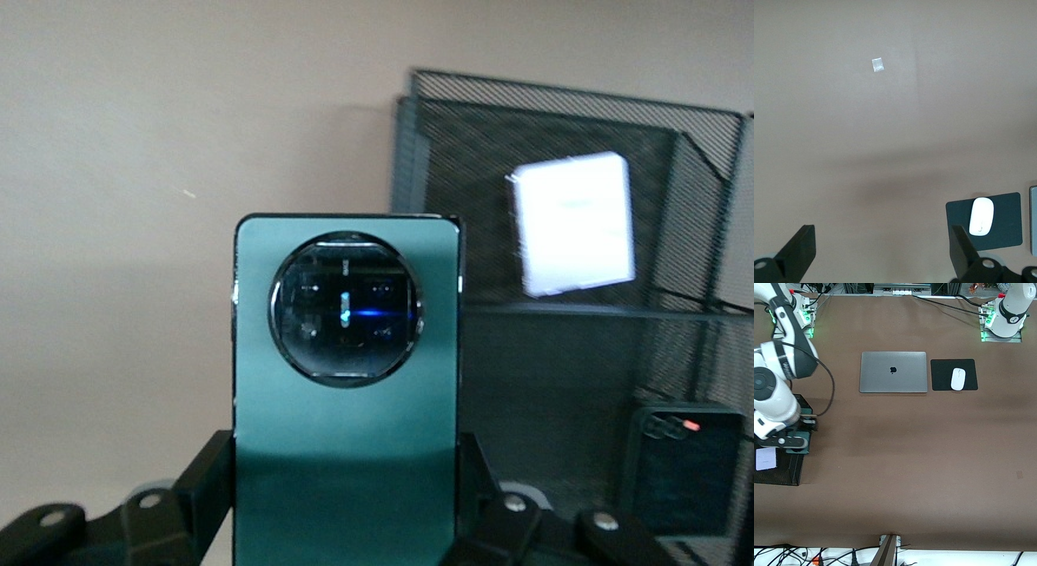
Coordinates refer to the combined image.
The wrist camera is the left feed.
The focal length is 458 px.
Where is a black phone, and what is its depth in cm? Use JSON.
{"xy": [685, 465], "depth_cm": 27.1}
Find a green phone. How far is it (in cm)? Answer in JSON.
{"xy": [343, 390], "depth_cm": 13.8}
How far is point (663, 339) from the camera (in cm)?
39.3
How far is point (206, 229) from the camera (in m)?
0.35
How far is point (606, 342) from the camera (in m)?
0.40
